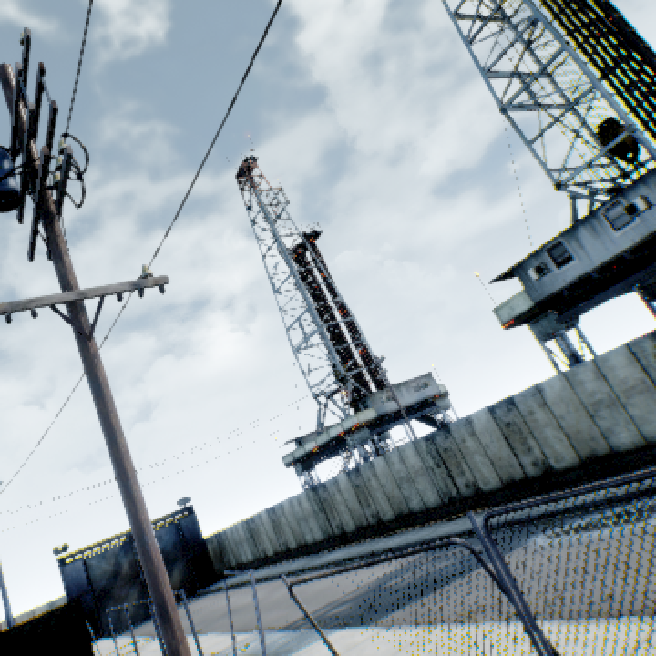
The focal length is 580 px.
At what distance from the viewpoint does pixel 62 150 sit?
20.3 feet

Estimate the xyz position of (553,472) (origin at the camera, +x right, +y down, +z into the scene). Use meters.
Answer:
(7.65, 4.93, 22.42)

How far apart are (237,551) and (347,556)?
20.3m

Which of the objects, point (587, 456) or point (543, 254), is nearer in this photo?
point (587, 456)

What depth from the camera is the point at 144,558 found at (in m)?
5.86

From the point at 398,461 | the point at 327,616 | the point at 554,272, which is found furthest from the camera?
the point at 398,461

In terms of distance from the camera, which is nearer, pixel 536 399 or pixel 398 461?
pixel 536 399

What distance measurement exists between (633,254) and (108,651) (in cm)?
3139

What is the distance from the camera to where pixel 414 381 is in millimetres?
49532

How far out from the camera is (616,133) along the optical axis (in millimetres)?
27300

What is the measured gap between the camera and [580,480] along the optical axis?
70.8 feet

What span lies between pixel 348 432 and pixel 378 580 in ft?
83.8

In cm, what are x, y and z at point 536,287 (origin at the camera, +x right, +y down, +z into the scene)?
(828, -182, 2518)

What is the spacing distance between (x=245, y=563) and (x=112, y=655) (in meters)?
17.0

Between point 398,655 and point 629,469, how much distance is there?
11.9m

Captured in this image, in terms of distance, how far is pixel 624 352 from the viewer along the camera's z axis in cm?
1938

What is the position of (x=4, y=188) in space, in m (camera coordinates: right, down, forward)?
(-4.25, -1.82, 6.99)

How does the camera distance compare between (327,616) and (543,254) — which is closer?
(327,616)

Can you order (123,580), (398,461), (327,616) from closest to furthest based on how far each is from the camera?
(327,616)
(398,461)
(123,580)

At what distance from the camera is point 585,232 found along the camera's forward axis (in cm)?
2305

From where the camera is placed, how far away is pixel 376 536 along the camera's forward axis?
3133 cm

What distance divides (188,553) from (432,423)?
974 inches

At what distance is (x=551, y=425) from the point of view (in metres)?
22.0
